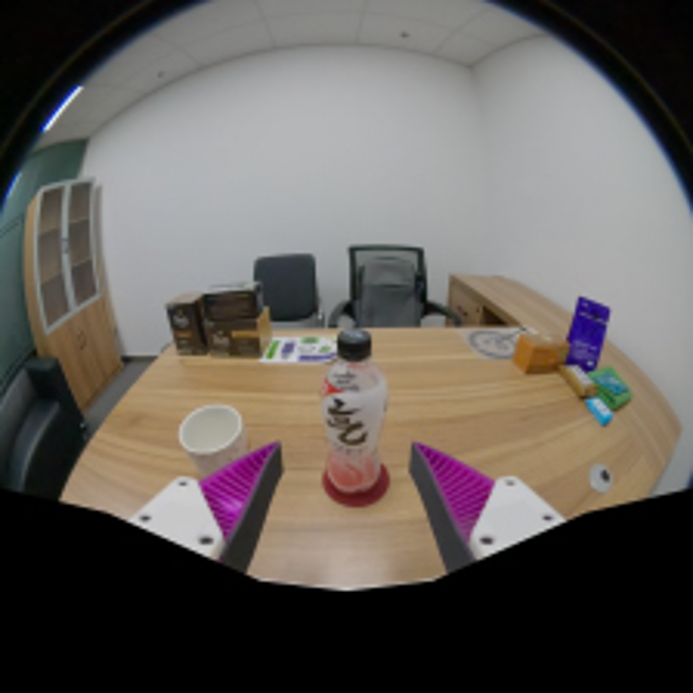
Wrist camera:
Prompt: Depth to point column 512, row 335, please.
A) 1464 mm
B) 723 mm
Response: B)

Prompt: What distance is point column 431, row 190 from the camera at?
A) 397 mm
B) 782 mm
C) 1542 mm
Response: C)

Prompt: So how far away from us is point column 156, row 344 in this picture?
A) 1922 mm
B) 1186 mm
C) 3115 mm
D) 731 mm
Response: A)

